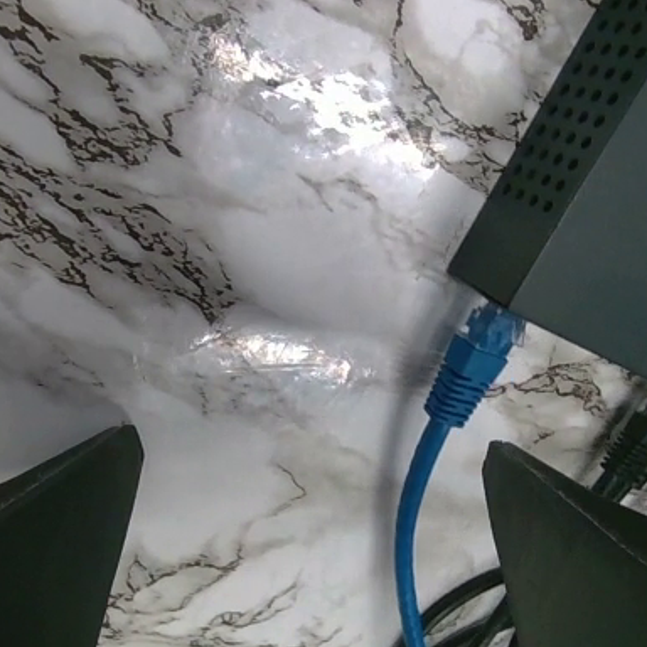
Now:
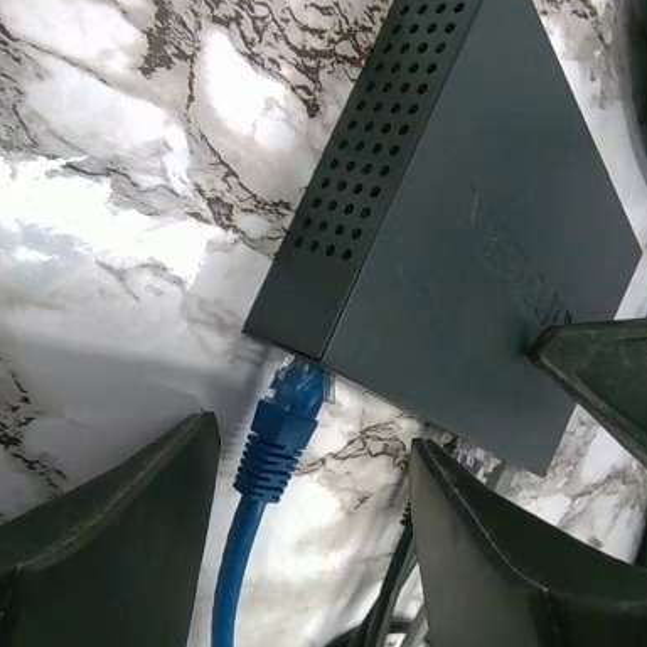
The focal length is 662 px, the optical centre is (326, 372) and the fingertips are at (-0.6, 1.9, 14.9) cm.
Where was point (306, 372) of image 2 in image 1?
[499, 315]
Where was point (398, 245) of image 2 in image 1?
[605, 198]
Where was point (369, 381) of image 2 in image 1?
[563, 330]
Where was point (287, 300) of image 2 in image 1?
[486, 246]
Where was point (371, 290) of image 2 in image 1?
[569, 243]
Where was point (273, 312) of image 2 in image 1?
[473, 256]
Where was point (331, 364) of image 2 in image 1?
[519, 312]
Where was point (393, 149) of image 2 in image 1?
[612, 97]
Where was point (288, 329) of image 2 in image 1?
[483, 274]
